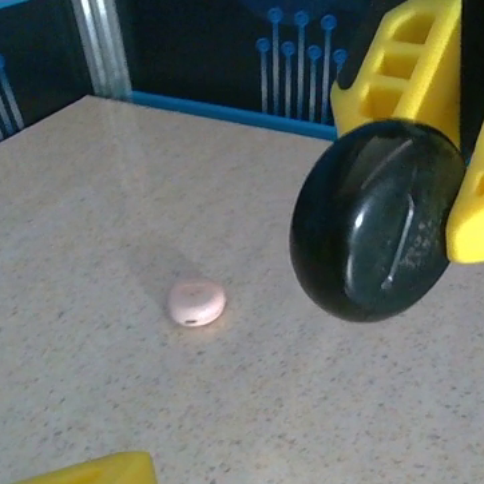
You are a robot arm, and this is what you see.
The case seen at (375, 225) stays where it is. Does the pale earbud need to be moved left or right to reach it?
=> right
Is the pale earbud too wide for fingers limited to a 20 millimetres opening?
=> yes
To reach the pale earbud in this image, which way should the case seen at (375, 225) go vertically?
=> down
